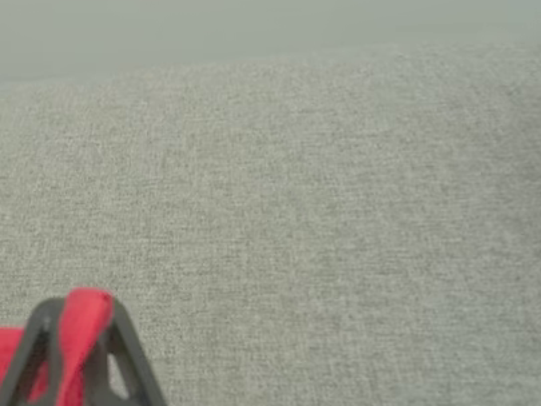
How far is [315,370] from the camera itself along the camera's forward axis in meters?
0.186

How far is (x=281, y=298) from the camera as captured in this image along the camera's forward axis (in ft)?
0.679

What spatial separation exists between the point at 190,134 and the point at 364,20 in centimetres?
44.3

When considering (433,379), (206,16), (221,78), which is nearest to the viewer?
(433,379)

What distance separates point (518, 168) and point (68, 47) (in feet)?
1.649

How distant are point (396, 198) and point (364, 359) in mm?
73

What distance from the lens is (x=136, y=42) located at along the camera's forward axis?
0.663 metres

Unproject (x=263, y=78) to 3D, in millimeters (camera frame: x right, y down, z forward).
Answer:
(-4, -59, 336)

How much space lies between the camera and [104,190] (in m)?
0.248

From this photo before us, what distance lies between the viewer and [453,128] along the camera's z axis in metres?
0.285

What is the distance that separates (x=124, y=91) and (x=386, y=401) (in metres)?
0.207

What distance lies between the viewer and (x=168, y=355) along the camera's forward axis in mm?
186

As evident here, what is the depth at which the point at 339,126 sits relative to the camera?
0.287 metres

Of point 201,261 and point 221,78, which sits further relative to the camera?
point 221,78

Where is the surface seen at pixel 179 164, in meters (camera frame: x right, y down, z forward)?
(-0.034, -0.015, 0.263)

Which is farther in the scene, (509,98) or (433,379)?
(509,98)

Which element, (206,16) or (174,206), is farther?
(206,16)

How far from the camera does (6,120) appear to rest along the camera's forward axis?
0.302m

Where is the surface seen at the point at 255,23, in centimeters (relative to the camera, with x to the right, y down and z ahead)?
(-1.5, -16.9, 67.2)

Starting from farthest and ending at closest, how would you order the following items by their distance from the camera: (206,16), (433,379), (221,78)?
(206,16) > (221,78) > (433,379)

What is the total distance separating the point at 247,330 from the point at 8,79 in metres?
0.563

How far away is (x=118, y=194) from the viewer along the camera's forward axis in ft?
0.809

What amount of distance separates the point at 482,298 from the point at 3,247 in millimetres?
149
